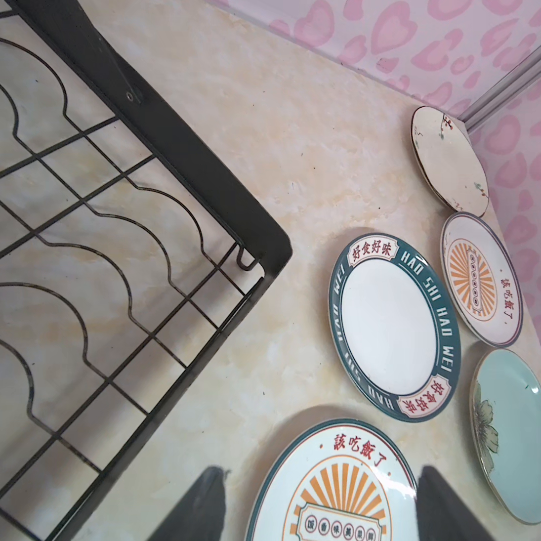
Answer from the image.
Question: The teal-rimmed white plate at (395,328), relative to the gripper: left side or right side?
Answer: right

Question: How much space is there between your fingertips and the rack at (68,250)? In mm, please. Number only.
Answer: 223

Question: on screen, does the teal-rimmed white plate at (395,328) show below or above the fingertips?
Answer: above

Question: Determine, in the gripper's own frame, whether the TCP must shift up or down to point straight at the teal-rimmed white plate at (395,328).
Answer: down

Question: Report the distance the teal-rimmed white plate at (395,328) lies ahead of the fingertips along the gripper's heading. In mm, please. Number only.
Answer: 276

